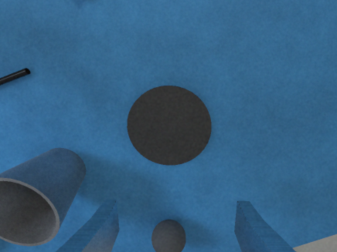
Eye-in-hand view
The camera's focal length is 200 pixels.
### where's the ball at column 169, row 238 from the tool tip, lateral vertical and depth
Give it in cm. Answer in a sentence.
The fingertips need to go 0.9 cm to the left, 9.1 cm down and 7.9 cm forward.

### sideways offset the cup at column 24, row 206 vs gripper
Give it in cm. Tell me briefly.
15.9 cm to the left or so.

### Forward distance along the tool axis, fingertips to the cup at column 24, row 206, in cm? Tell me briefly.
6.8 cm.

